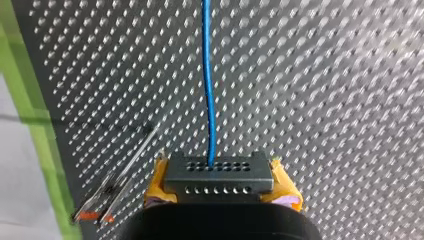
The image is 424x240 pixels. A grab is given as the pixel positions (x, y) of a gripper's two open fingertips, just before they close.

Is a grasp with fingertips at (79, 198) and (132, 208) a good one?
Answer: Yes

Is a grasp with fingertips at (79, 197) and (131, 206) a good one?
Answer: Yes

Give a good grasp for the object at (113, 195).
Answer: [[76, 201], [136, 198]]

